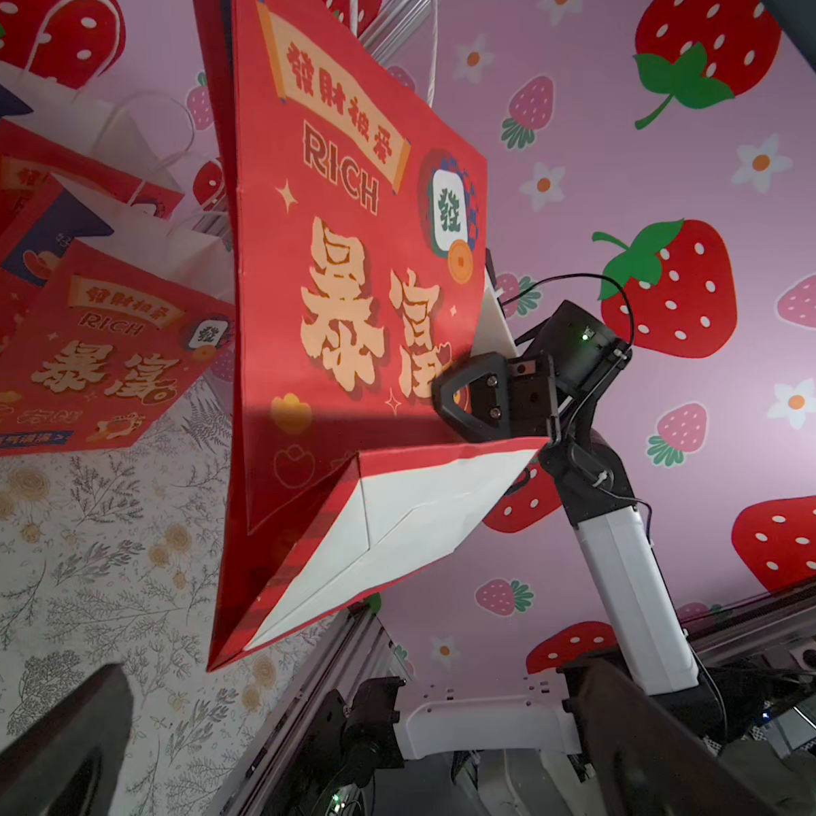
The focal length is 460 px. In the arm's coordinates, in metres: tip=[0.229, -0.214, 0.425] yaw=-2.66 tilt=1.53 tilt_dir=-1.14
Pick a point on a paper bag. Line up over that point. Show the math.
Paper bag: at (362, 491)
Spot straight below the gripper: left of the image
Offset right in the image ≈ -0.001 m
Offset up in the image ≈ 0.060 m
Image right, in the arm's axes = (cos(yaw), sin(yaw)) = (cos(-2.66), sin(-2.66)) = (-0.886, -0.463)
Image up, in the arm's axes = (-sin(yaw), cos(yaw)) = (0.463, -0.886)
Move = offset right × image right + offset up × image up = -0.001 × (-0.886, -0.463) + 0.060 × (0.463, -0.886) = (0.029, -0.053) m
Target = tip + move = (0.229, -0.214) + (0.029, -0.053) = (0.258, -0.267) m
Length of the move = √(0.029² + (-0.053)²) = 0.060 m
Lined up before the move (within 0.02 m)? 0.060 ≥ 0.02, so no
